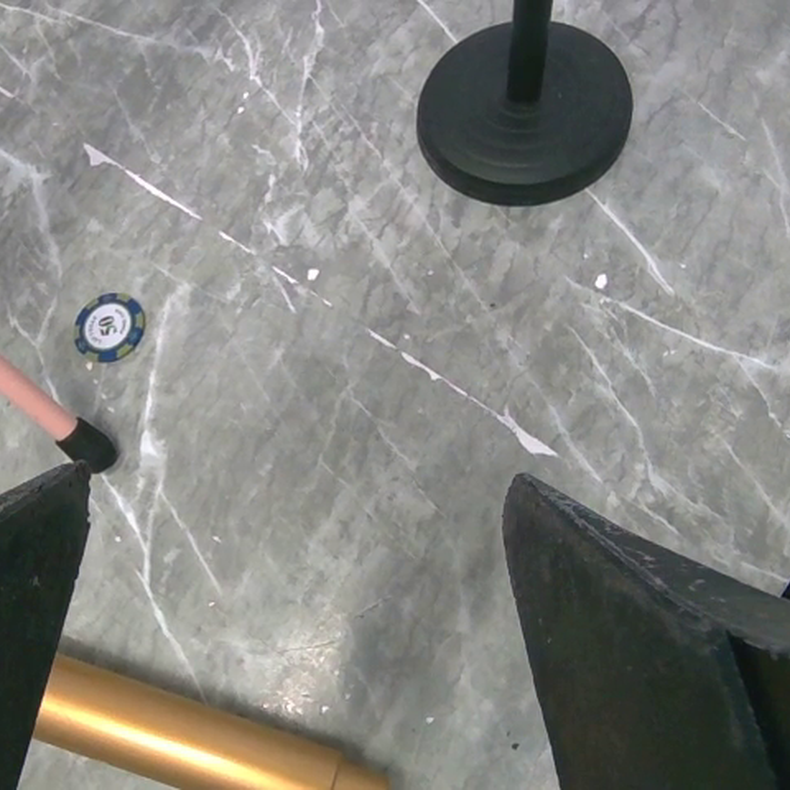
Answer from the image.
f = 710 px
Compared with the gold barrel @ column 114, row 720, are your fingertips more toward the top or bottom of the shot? Top.
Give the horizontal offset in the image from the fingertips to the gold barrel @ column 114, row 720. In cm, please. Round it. Left 8 centimeters.
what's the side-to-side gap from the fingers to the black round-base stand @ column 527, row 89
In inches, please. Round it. Right 4 inches.
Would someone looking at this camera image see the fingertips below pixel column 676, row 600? No.
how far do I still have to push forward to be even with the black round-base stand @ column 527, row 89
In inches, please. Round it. 10 inches.
